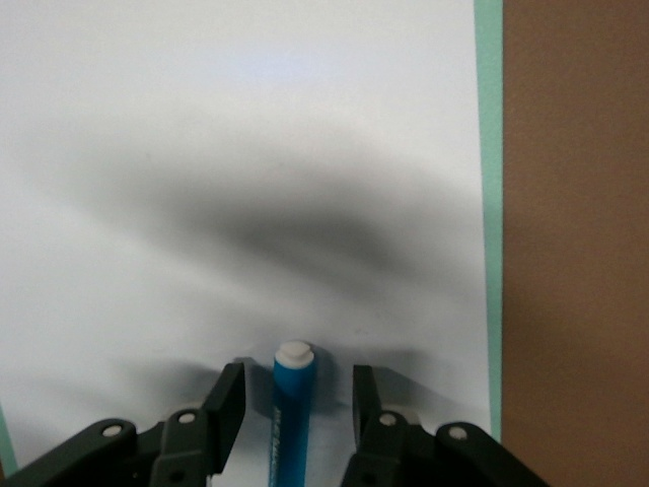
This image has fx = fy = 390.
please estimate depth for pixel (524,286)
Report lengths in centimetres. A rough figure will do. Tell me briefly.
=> The range from the camera to pixel (524,286) is 16 cm.
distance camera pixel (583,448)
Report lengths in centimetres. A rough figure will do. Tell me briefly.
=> The z-distance from the camera to pixel (583,448) is 17 cm.
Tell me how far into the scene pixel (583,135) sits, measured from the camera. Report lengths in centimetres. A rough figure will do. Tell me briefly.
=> Pixel (583,135) appears at a camera distance of 15 cm.
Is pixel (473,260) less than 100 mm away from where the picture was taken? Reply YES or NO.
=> NO.
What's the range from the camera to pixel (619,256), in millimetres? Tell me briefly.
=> In this image, the depth of pixel (619,256) is roughly 155 mm.
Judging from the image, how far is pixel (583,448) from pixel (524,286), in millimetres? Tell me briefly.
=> distance from pixel (583,448) to pixel (524,286) is roughly 81 mm
